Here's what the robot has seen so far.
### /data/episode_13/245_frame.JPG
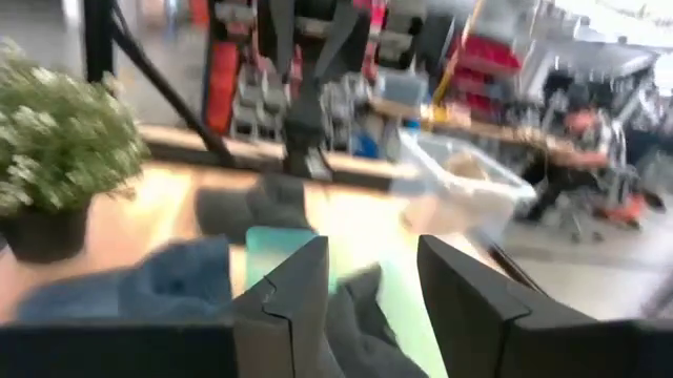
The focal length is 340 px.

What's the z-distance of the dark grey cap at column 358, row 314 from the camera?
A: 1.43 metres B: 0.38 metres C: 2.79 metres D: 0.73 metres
B
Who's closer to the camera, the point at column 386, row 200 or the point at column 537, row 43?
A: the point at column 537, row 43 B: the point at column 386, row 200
B
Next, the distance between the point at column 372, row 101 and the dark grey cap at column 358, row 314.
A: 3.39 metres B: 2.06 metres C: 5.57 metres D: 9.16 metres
B
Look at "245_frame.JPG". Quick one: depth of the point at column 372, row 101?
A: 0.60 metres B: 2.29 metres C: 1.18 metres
B
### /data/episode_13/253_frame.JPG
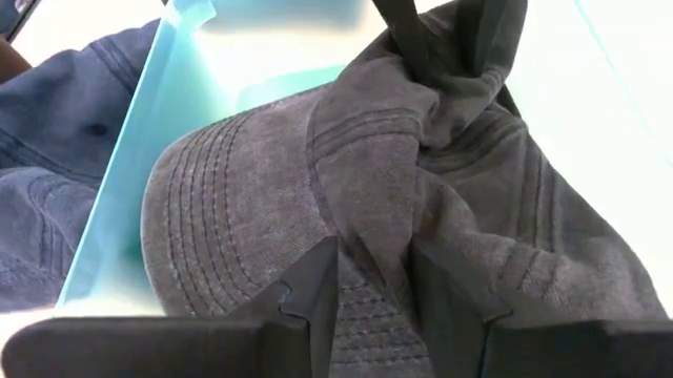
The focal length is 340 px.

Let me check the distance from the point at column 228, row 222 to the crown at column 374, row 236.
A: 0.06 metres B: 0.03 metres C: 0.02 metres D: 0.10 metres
A
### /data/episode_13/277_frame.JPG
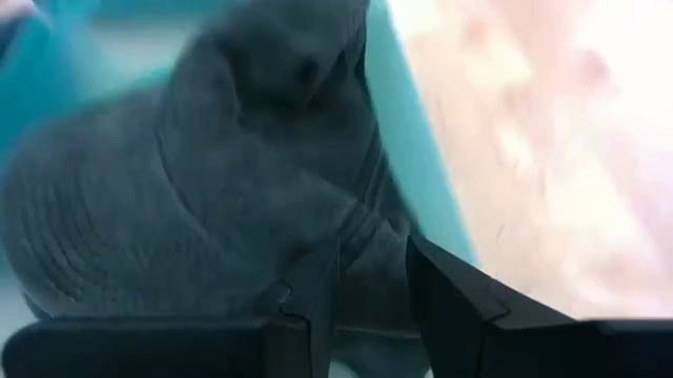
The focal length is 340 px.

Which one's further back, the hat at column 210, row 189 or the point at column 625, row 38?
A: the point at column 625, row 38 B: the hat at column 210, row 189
A
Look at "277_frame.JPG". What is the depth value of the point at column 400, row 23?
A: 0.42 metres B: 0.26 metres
B
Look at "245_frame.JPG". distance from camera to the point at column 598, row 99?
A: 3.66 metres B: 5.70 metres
A
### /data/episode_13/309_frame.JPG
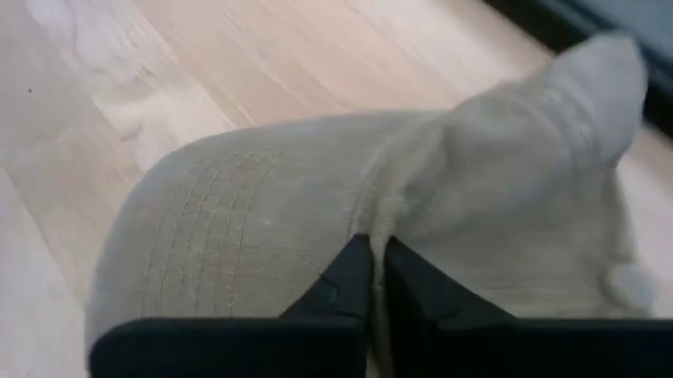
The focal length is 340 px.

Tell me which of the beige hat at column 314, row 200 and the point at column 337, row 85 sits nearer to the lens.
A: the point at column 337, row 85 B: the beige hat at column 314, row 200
B
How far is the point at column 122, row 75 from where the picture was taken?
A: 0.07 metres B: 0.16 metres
B
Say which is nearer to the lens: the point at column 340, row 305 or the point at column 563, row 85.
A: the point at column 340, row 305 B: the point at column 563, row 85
A
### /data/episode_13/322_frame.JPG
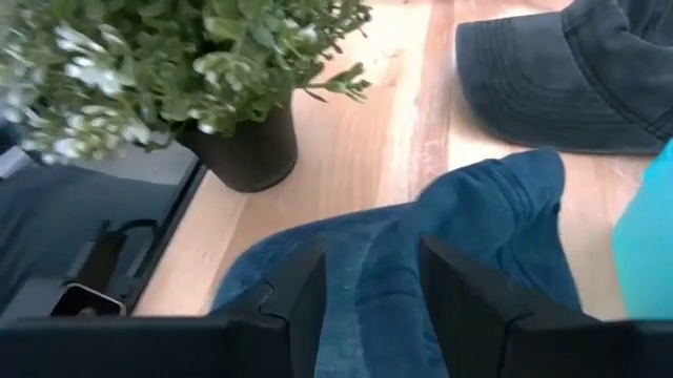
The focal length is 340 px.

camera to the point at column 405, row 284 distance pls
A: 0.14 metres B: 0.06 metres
A
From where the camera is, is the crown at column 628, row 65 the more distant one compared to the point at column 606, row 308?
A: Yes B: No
A
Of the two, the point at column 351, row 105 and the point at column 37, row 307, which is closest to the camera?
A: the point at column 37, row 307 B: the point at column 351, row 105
A
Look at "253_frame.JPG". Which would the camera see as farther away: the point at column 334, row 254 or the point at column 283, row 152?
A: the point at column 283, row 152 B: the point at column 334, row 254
A
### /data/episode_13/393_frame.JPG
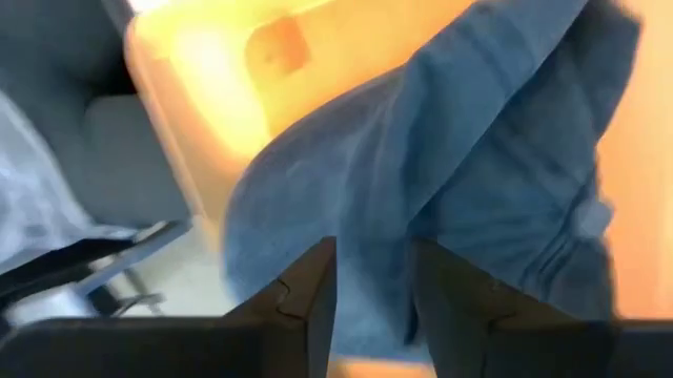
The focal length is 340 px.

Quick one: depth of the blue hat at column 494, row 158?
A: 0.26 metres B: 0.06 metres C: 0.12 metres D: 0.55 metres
C
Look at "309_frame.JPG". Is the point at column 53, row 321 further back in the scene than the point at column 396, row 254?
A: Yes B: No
A
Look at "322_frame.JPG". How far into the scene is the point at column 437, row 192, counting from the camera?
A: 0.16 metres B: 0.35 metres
A
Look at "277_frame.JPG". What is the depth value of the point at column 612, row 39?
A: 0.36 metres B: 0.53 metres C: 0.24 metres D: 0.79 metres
C
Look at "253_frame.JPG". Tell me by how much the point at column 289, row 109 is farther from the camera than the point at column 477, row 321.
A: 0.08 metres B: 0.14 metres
A
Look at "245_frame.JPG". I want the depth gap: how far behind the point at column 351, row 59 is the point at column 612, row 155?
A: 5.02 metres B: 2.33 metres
B
